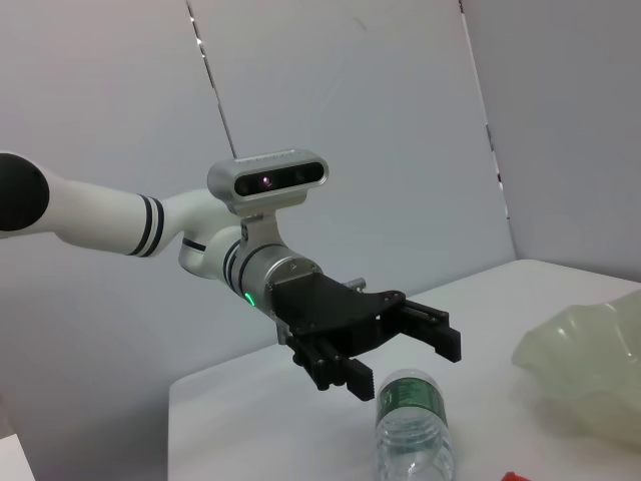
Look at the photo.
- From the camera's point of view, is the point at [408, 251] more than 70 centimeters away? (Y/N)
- Y.
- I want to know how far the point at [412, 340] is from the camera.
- 77.4 centimeters.
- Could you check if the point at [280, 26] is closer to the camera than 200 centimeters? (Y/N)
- Y.
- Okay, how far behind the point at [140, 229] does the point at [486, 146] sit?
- 44.7 centimeters.
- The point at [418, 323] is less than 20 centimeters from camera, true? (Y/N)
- N.
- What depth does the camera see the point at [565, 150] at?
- 83.5 centimeters.
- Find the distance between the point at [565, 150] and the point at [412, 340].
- 33.7 centimeters.
